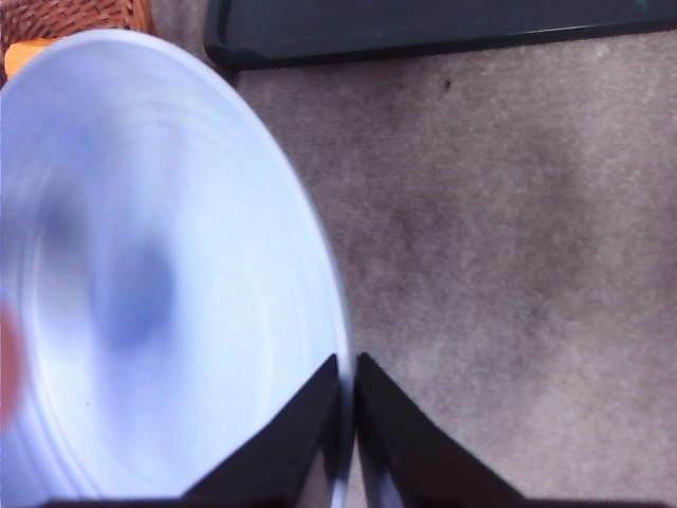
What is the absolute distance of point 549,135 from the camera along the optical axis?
0.19 metres

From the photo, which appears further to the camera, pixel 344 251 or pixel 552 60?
pixel 344 251

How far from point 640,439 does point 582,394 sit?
0.073ft

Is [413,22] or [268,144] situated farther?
[413,22]

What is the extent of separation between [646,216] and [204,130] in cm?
15.2

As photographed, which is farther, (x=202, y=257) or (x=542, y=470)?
(x=542, y=470)

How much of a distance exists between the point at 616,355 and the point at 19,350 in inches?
8.87

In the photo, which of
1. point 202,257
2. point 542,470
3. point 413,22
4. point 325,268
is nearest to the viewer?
point 325,268

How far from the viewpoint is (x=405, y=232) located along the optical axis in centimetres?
21.8

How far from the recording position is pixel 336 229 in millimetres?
238

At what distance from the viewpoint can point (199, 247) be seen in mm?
157

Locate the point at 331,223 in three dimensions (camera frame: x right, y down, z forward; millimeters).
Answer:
(-8, -15, 241)

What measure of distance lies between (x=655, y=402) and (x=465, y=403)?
2.59 inches

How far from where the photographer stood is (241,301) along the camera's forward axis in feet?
0.49

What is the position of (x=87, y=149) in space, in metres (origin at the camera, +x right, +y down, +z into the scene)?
(-0.091, -0.036, 0.168)

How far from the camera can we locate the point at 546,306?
0.601ft

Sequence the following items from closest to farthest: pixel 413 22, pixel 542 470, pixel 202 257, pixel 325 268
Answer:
pixel 325 268 < pixel 202 257 < pixel 542 470 < pixel 413 22

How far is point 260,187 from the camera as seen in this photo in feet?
0.45

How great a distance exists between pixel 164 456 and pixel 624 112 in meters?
0.20

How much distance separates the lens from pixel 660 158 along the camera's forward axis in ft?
0.55

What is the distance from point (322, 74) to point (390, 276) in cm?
11.5

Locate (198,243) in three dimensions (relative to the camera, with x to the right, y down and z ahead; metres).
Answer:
(-0.049, -0.003, 0.157)

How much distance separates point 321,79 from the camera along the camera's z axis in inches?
9.98
